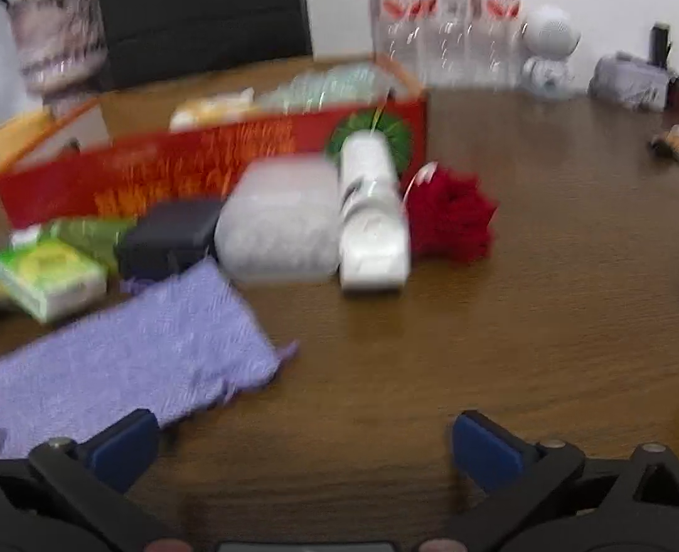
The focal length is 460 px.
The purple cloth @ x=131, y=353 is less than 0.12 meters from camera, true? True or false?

False

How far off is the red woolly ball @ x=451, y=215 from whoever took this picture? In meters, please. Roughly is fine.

0.24 meters

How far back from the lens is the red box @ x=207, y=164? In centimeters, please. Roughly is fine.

29 centimeters

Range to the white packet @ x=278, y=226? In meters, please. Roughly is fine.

0.24 meters

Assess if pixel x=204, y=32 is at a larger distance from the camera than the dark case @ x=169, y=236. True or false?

True

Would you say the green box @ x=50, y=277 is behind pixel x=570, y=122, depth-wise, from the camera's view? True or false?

False

